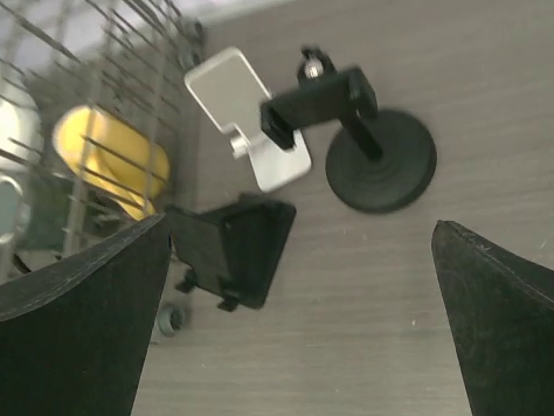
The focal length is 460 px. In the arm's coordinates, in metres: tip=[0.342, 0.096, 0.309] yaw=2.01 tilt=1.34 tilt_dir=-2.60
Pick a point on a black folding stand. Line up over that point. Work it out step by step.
Black folding stand: at (382, 152)
Going straight down, the gripper lands at: (442, 330)
Gap right in the image ~ -0.034 m
Gap up in the image ~ 0.164 m
Image right, in the arm's axes = (cos(yaw), sin(yaw)) = (cos(2.01), sin(2.01)) = (-0.425, 0.905)
Image up, in the arm's axes = (-sin(yaw), cos(yaw)) = (-0.905, -0.425)
Move = gap right * image right + gap up * image up = -0.034 * (-0.425, 0.905) + 0.164 * (-0.905, -0.425) = (-0.134, -0.100) m
Target = tip + move = (0.342, 0.096) + (-0.134, -0.100) = (0.208, -0.004) m
Length of the move = sqrt((-0.134)**2 + (-0.100)**2) = 0.167 m
Already lined up (within 0.02 m)? 0.167 >= 0.02, so no
